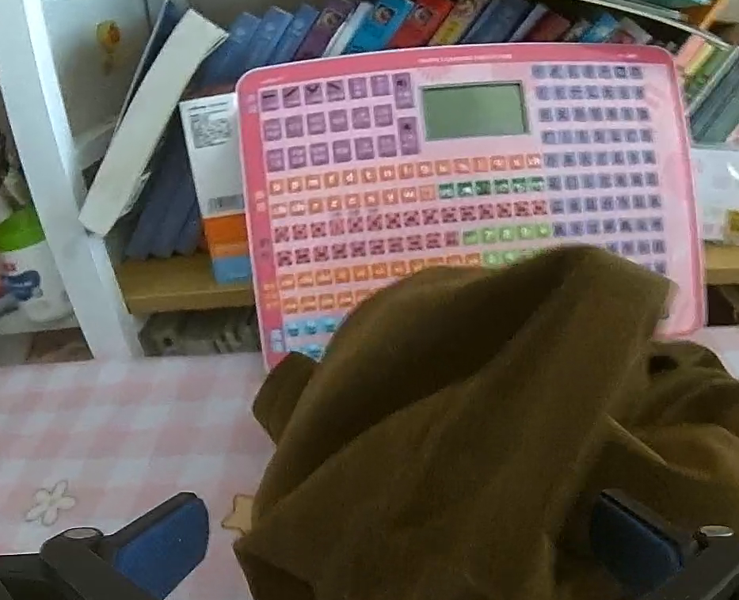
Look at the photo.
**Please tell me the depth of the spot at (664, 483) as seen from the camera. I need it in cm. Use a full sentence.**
From where the picture was taken, the spot at (664, 483) is about 15.0 cm away.

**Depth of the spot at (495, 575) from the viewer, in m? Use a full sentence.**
In camera coordinates, the spot at (495, 575) has a depth of 0.102 m.

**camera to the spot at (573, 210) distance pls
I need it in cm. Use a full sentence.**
The depth of the spot at (573, 210) is 37.4 cm.

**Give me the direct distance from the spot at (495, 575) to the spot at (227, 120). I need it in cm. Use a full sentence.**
The distance from the spot at (495, 575) to the spot at (227, 120) is 35.0 cm.

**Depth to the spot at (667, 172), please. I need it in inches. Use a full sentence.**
The range from the camera to the spot at (667, 172) is 14.6 in.

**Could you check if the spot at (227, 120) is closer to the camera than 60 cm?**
Yes

